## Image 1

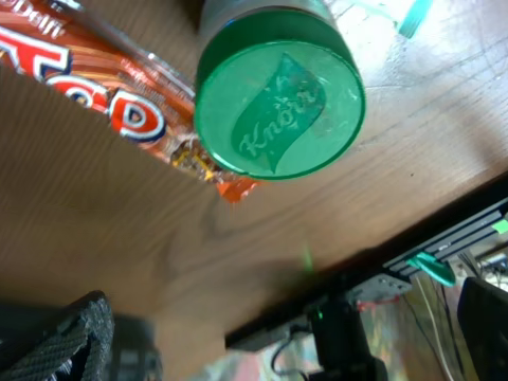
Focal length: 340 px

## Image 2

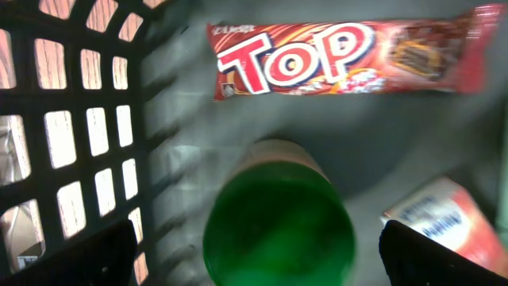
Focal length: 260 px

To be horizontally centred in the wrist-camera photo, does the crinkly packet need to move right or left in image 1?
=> right
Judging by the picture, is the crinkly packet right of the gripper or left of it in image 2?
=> right
